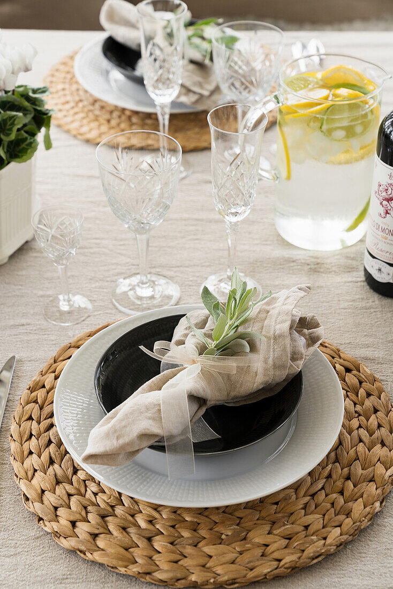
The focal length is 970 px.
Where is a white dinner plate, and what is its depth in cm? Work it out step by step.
Position in the image: (209, 470)
Opposite edges: (56, 418), (329, 448)
Size in pixels = √((329 − 56)² + (448 − 418)²) = 275 px
Physical size ≈ 24.9 cm
Distance from the camera = focal length × physical size / size in pixels = 970 × 24.9 / 275 = 87.8 cm
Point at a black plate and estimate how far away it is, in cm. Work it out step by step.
Position in the image: (220, 417)
Opposite edges: (103, 355), (280, 426)
Size in pixels = √((280 − 103)² + (426 − 355)²) = 191 px
Physical size ≈ 17.9 cm
Distance from the camera = focal length × physical size / size in pixels = 970 × 17.9 / 191 = 90.9 cm
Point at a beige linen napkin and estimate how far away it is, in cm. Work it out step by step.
Position in the image: (237, 388)
Opposite edges: (82, 457), (313, 316)
Size in pixels = √((313 − 82)² + (457 − 316)²) = 271 px
Physical size ≈ 24.7 cm
Distance from the camera = focal length × physical size / size in pixels = 970 × 24.7 / 271 = 88.4 cm
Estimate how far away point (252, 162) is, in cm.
106.6
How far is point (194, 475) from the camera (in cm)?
85.5
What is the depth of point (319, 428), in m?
0.90
